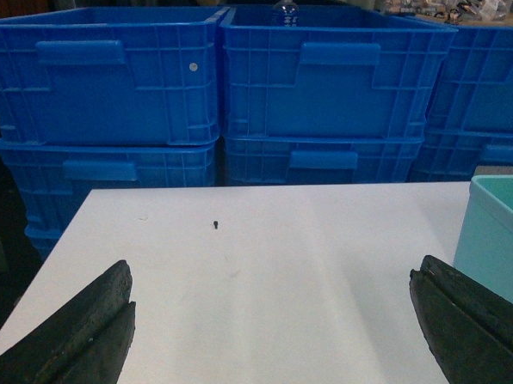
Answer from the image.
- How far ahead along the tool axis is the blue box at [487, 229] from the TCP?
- 15.8 centimetres
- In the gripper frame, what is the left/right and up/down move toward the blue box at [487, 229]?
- right 19.5 centimetres and down 10.9 centimetres
